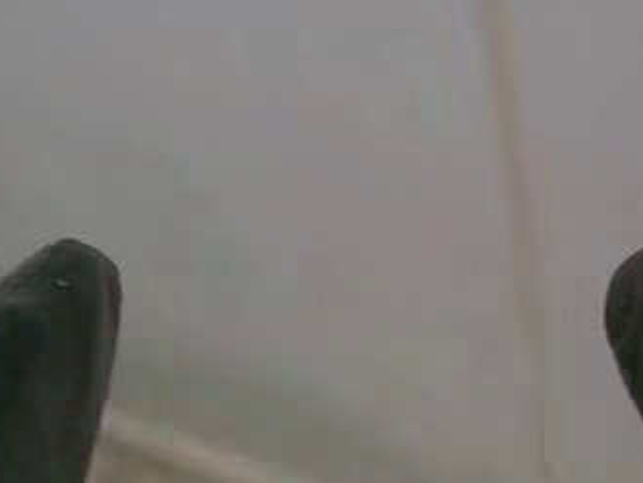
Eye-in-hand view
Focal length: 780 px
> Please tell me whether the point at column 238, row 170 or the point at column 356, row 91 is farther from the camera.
point at column 238, row 170
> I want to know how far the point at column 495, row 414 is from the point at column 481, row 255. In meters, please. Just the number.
0.145
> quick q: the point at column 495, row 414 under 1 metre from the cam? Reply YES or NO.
YES
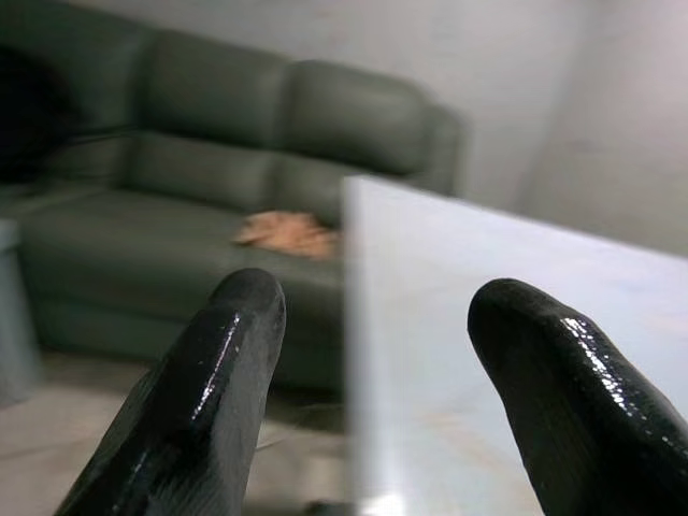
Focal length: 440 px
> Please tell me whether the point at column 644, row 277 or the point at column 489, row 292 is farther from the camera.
point at column 644, row 277
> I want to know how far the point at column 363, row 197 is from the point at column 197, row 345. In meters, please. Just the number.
0.664
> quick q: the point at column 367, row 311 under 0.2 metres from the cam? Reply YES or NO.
NO
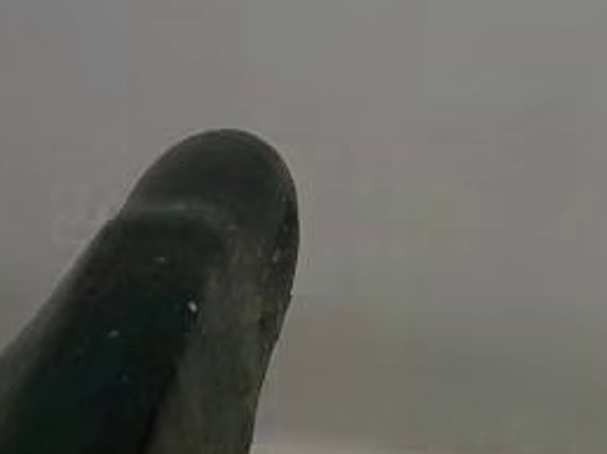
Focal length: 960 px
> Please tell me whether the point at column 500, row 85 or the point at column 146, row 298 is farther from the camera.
point at column 500, row 85
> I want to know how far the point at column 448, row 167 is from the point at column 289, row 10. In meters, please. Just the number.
0.114
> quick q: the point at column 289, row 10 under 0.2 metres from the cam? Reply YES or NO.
NO
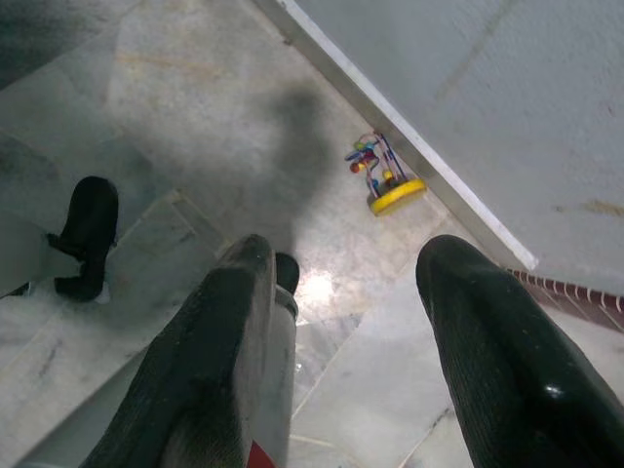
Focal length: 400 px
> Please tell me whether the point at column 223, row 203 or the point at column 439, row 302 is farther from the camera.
point at column 223, row 203
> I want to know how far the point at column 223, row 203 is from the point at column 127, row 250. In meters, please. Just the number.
0.171
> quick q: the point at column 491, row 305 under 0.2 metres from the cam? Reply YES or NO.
YES
